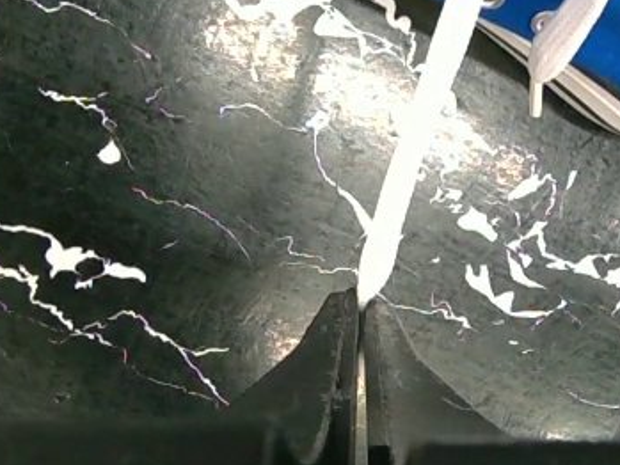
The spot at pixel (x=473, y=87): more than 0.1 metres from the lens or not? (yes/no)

Yes

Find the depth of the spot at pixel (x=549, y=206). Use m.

0.221

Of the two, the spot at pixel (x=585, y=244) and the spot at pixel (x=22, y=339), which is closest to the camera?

spot at pixel (x=22, y=339)

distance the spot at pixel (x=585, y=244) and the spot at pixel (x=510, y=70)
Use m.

0.065

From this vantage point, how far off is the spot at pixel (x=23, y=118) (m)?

0.185

